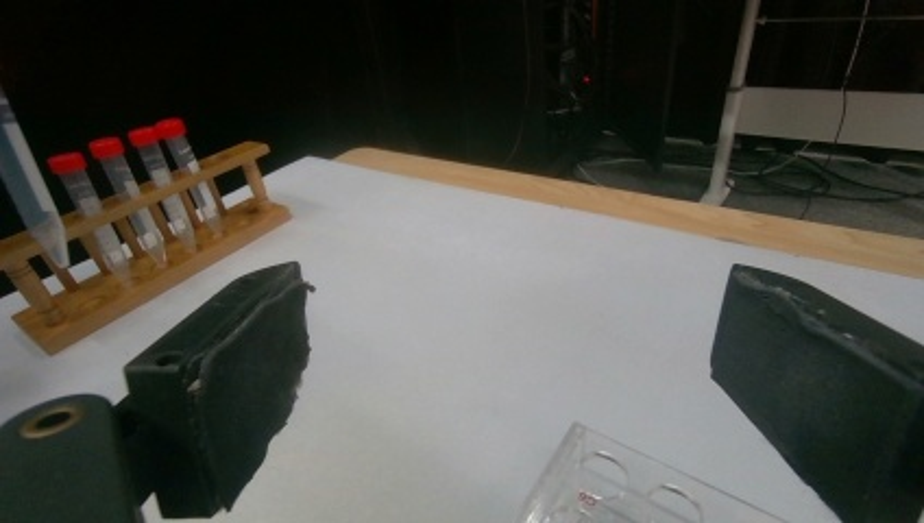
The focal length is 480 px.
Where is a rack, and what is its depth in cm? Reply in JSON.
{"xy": [59, 319], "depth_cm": 37.5}
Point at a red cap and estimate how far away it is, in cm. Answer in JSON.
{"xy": [68, 162], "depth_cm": 35.6}
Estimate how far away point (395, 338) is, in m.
0.340
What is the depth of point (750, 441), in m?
0.244
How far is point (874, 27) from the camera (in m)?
1.429
